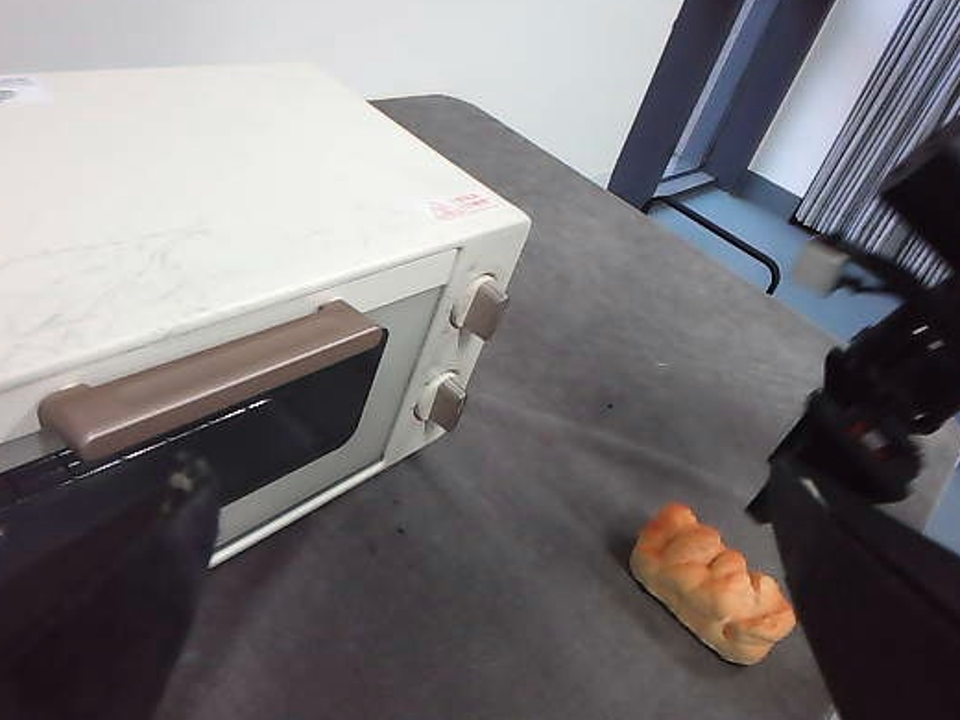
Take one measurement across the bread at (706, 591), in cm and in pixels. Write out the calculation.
True size ≈ 5.9 cm
Opposite edges: (680, 622), (741, 552)
Apparent size = √((741 - 680)² + (622 - 552)²) = 93 px
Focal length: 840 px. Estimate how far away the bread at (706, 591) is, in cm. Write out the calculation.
Distance = focal length · true size / apparent size = 840 · 5.9 / 93 = 53.3 cm
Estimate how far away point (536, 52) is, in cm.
134.0
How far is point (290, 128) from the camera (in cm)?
46.8
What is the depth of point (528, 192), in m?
1.015
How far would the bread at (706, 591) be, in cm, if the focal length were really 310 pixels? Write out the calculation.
Distance = focal length · true size / apparent size = 310 · 5.9 / 93 = 19.7 cm
